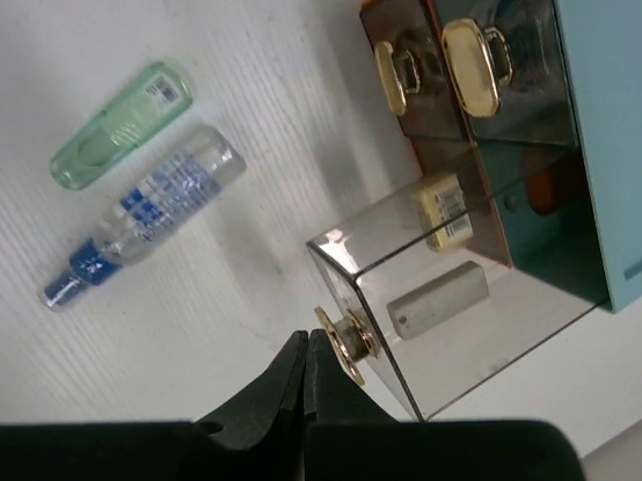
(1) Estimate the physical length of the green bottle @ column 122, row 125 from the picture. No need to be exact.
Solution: 9 centimeters
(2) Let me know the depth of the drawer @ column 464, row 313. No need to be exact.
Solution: 25 centimeters
